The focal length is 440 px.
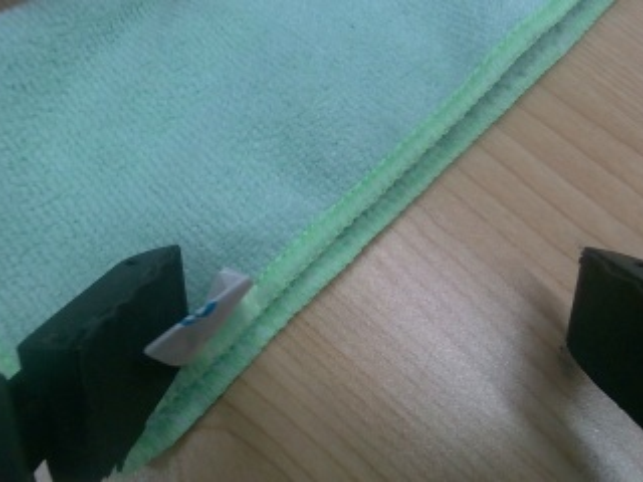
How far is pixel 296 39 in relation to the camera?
5.17 inches

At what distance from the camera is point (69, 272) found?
0.343 ft

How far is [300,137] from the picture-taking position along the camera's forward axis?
0.12 m

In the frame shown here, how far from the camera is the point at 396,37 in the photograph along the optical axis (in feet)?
0.43

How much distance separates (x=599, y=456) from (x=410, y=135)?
8.7cm

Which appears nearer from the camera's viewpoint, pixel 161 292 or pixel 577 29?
pixel 161 292

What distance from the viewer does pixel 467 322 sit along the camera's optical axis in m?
0.10

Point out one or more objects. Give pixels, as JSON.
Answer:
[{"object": "small white tag", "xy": [199, 318]}]

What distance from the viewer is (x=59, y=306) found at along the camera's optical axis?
96mm

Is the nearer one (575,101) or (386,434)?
(386,434)

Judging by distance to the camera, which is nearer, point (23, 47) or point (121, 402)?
point (121, 402)

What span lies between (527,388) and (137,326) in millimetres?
81

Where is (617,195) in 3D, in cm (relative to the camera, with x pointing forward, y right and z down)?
(11.2, 7.8, -1.2)

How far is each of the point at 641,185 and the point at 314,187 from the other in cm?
8.7

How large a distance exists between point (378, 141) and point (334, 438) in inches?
2.96

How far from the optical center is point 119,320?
0.07 m

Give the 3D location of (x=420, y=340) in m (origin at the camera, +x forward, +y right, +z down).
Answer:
(0.100, 0.023, 0.023)

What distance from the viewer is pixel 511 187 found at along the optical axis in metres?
0.11
